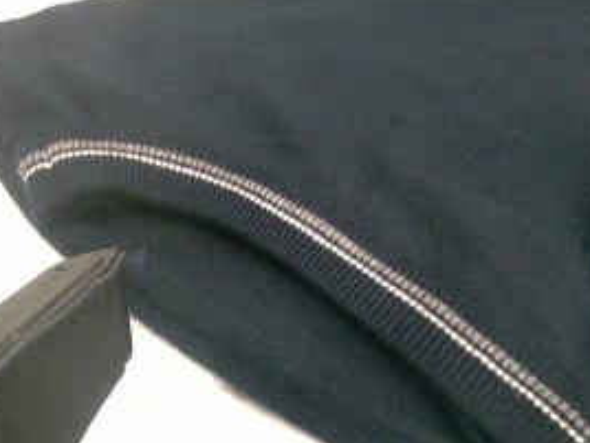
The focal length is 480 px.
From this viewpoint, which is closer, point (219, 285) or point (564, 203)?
point (219, 285)

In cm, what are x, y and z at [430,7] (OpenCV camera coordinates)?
(7.6, -12.0, 26.8)

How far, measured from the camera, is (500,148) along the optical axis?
0.202 metres

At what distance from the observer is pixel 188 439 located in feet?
0.415

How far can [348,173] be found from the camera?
0.598ft

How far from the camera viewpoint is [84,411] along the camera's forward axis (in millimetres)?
79

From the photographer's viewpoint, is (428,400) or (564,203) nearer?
(428,400)

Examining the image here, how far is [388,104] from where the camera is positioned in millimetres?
214

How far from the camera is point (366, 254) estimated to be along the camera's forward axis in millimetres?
151

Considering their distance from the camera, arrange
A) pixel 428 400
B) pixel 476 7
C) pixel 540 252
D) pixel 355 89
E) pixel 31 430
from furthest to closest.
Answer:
pixel 476 7
pixel 355 89
pixel 540 252
pixel 428 400
pixel 31 430

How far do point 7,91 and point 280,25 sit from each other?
0.129 m

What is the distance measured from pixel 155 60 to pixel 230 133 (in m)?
0.059

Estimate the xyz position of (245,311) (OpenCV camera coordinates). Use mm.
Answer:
(-15, 27, 144)

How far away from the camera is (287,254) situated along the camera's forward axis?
153 mm

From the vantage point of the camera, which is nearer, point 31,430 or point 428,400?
point 31,430

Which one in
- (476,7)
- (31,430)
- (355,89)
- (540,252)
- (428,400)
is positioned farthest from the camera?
(476,7)

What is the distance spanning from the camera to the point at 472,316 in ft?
0.460

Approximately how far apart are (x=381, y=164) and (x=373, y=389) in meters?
0.091

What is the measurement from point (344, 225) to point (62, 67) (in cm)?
13.6

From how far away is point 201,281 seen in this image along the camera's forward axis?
15.1cm

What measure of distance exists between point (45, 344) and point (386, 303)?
9.7 centimetres

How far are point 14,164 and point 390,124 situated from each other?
145 mm

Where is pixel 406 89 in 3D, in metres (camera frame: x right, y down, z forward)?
(0.052, -0.061, 0.222)
